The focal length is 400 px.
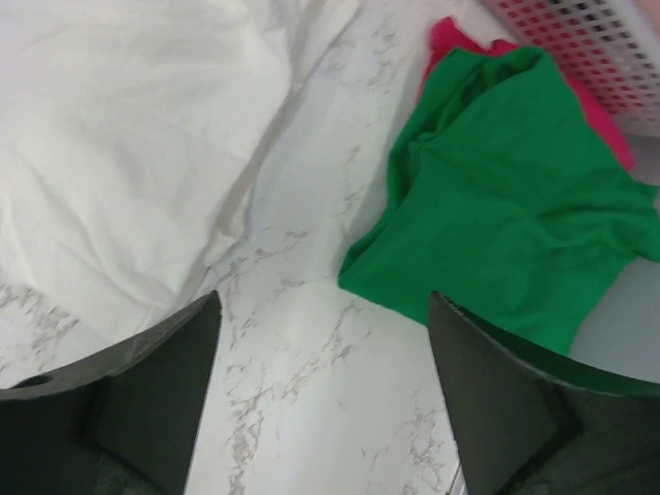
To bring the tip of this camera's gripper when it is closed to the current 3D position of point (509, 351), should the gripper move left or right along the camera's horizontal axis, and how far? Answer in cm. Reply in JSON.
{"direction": "right", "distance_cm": 4.3}

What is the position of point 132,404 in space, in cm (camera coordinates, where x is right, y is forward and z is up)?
(-4.1, 8.4, -3.3)

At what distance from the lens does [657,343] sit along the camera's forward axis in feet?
1.05

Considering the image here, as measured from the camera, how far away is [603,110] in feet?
1.05

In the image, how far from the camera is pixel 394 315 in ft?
1.01

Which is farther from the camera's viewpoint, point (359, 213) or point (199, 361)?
point (359, 213)

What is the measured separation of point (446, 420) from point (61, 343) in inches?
11.34

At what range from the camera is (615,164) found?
1.024ft

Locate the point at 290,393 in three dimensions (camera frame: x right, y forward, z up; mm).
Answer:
(-26, 280, -101)

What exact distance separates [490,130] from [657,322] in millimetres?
224

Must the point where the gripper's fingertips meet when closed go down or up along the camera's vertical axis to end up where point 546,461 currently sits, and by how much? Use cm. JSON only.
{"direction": "down", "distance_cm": 1.7}

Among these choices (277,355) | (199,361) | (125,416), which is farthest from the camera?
(277,355)

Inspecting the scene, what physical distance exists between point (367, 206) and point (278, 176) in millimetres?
69

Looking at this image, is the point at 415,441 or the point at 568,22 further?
the point at 415,441

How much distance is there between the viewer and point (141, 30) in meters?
0.21

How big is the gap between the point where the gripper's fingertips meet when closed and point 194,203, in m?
0.11

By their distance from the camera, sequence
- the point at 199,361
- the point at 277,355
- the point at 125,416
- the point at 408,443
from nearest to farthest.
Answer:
the point at 125,416, the point at 199,361, the point at 277,355, the point at 408,443

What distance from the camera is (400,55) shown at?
294 mm

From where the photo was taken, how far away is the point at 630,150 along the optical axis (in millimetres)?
377

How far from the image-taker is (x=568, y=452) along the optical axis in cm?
6.4

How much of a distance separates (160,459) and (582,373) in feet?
0.31

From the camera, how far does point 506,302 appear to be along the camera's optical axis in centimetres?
29.6

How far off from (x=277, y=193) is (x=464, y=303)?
154mm

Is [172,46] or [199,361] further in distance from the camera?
[172,46]

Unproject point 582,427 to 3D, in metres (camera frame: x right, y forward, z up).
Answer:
(0.038, 0.060, -0.027)

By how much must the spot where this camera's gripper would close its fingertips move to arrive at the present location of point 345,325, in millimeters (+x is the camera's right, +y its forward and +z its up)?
(15, 144, -35)

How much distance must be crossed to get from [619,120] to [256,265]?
1.089 feet
